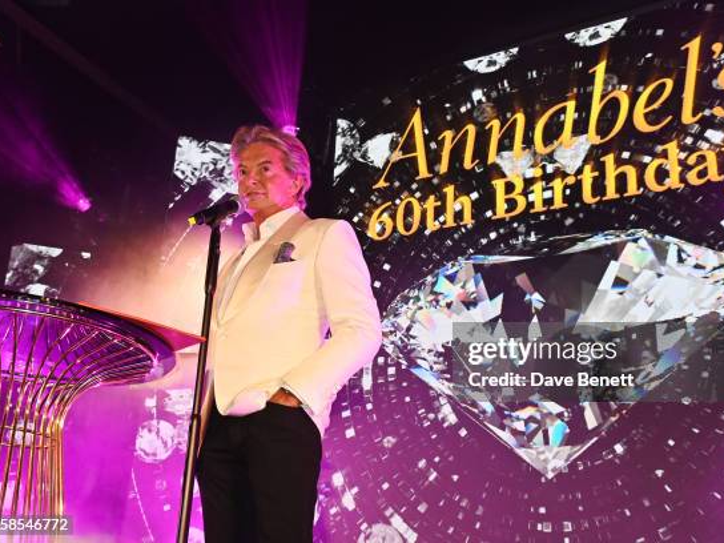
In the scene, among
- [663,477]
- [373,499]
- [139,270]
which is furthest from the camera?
[139,270]

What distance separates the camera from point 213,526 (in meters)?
1.43

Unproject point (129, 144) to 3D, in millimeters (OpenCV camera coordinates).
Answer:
(-1128, -618, 3447)

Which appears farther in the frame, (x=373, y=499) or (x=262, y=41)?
(x=262, y=41)

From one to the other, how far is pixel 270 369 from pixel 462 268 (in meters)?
1.53

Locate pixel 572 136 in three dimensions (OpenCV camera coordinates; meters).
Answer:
(0.83, -0.53, 2.74)

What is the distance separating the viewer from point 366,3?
323 centimetres

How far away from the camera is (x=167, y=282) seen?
3.40 meters

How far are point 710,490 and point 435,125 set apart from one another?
1.78m

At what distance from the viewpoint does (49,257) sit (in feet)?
9.84

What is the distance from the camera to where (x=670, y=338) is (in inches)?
92.7

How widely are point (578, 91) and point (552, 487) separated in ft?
4.97

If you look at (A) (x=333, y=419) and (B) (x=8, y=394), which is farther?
(A) (x=333, y=419)

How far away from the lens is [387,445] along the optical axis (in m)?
2.84

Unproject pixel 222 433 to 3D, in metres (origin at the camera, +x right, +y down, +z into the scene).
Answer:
(-0.28, 0.33, 1.44)

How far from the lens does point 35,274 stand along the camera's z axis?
9.62 feet

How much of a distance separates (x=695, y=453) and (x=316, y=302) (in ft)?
4.75

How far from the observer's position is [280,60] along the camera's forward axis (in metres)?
3.46

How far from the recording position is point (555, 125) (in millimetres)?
2783

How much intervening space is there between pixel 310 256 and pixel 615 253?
1.43 m

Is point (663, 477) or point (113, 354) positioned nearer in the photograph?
point (113, 354)

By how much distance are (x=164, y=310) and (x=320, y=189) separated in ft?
3.08

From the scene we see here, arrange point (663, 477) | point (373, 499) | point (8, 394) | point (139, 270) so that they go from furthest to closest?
point (139, 270) → point (373, 499) → point (663, 477) → point (8, 394)
